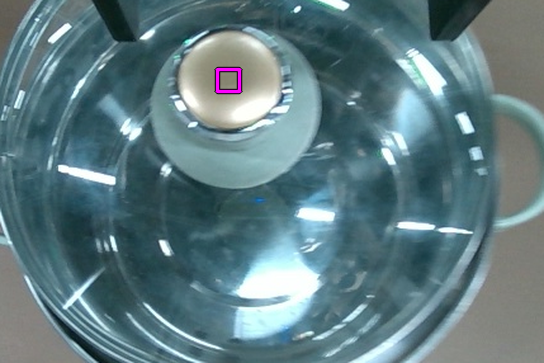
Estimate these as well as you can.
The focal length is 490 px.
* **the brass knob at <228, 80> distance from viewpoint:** 176 mm
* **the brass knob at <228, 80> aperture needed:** 37 mm
